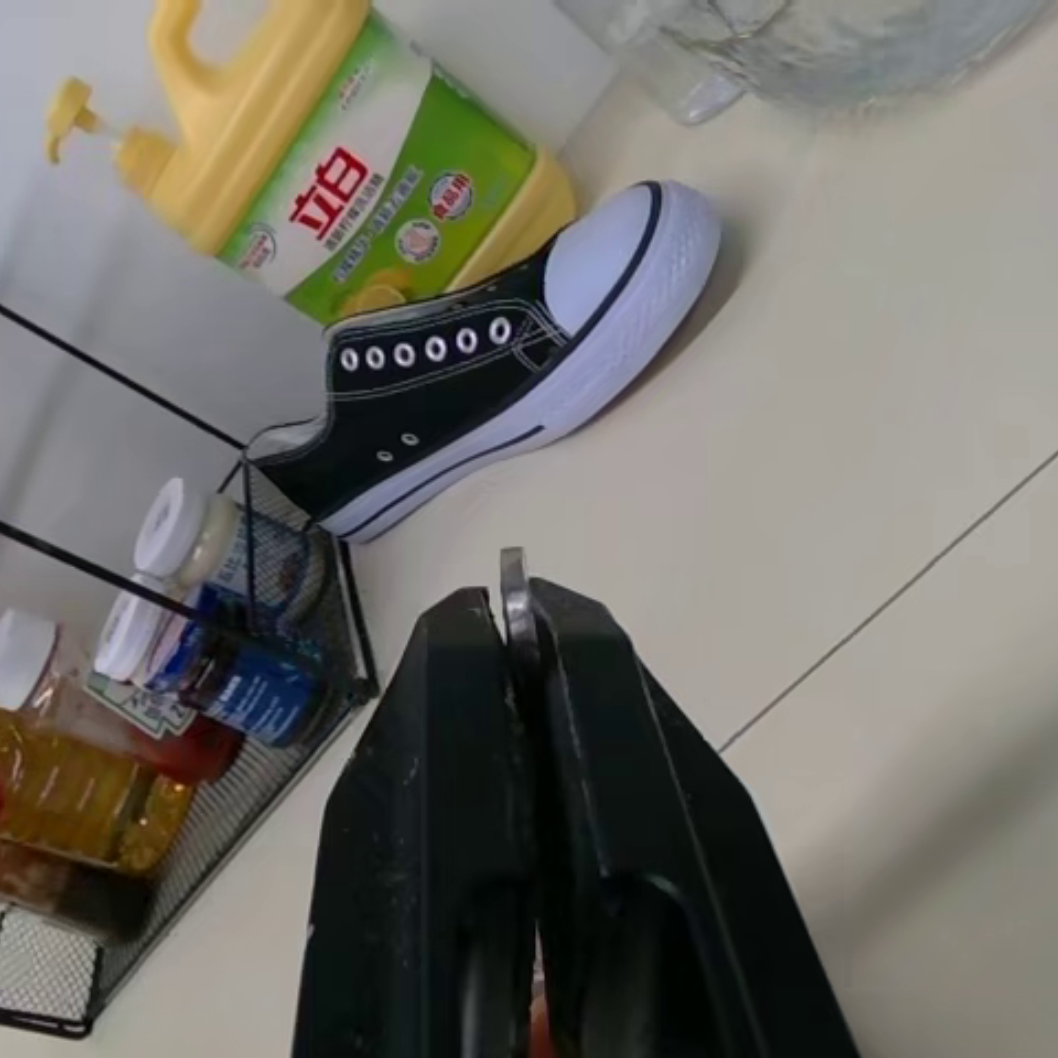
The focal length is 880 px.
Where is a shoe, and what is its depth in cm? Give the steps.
Pixel: (452, 384)
Edge pixels: (458, 291), (541, 447)
Size in the image = √((541 - 458)² + (447 - 291)²) = 177 px
Physical size ≈ 7.7 cm
Depth = focal length × physical size / size in the image = 880 × 7.7 / 177 = 38.3 cm
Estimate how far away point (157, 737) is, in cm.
48.4
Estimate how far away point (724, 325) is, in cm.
33.2
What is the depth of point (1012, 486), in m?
0.209
